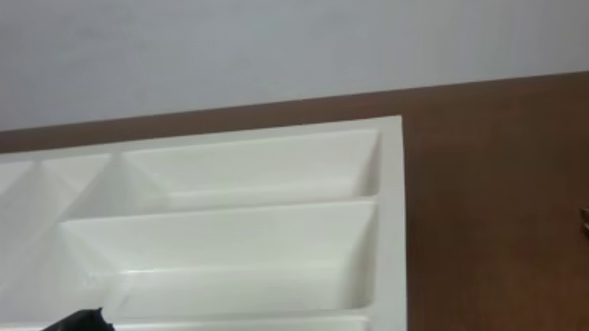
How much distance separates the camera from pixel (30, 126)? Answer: 73.7 centimeters
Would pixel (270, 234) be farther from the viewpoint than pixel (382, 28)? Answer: no
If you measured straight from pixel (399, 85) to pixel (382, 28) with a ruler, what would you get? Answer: 7.5 centimeters
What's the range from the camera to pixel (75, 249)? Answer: 40.5 centimeters
